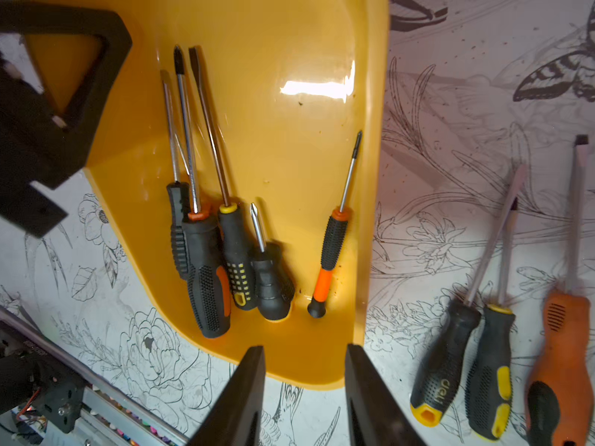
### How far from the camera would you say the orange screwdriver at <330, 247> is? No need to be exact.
0.18 m

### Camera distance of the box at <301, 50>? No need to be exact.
0.14 m

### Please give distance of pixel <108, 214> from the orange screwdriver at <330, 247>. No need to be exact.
0.15 m

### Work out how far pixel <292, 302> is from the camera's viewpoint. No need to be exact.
0.22 m

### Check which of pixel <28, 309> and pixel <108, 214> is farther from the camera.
Pixel <28, 309>

